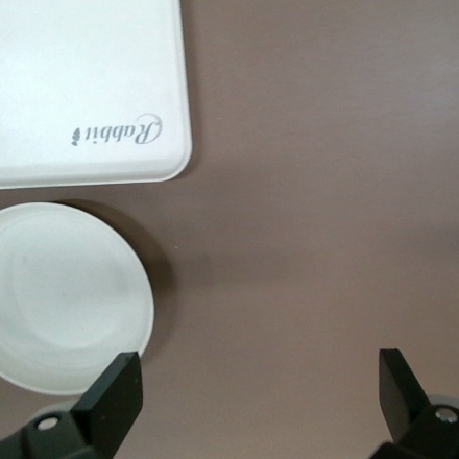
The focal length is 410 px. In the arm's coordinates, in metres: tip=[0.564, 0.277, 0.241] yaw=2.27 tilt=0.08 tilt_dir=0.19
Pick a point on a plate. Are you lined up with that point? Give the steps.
Plate: pixel (51, 294)
Spot straight below the gripper: (283, 226)
Offset right in the image ≈ -0.242 m
Offset up in the image ≈ -0.071 m
Image right, in the arm's axes = (cos(yaw), sin(yaw)) = (cos(2.27), sin(2.27)) = (-0.644, 0.765)
Image up, in the arm's axes = (-sin(yaw), cos(yaw)) = (-0.765, -0.644)
Move = offset right * image right + offset up * image up = -0.242 * (-0.644, 0.765) + (-0.071) * (-0.765, -0.644) = (0.210, -0.139) m
New position = tip + move = (0.564, 0.277) + (0.210, -0.139) = (0.774, 0.138) m
Length of the move = sqrt(0.210^2 + (-0.139)^2) = 0.252 m
Lined up (within 0.02 m)? 0.252 >= 0.02, so no
